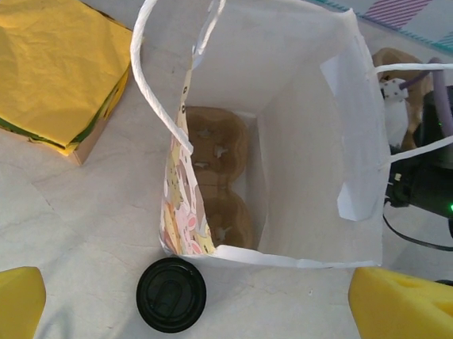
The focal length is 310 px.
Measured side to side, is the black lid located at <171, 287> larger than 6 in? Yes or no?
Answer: No.
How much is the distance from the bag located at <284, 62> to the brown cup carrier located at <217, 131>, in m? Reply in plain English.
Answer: A string stretched from the bag located at <284, 62> to the brown cup carrier located at <217, 131> would measure 0.164 m.
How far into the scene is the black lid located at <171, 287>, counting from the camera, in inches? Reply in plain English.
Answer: Measured from the camera, the black lid located at <171, 287> is 15.9 in away.
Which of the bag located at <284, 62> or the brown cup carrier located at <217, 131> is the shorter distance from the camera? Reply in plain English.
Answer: Depth-wise, of the bag located at <284, 62> and the brown cup carrier located at <217, 131>, the nearer is the bag.
